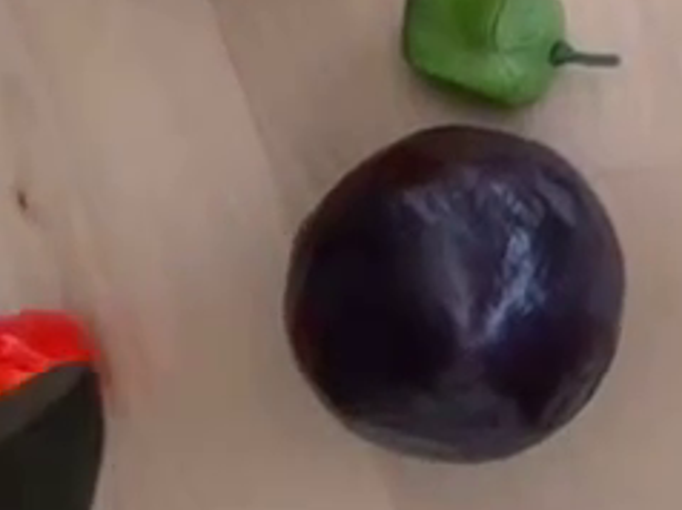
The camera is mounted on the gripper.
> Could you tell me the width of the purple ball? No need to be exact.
My estimate is 6 centimeters.
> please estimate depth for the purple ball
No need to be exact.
Its depth is about 16 centimeters.
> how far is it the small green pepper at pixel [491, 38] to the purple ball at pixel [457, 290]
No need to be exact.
Looks like 6 centimeters.
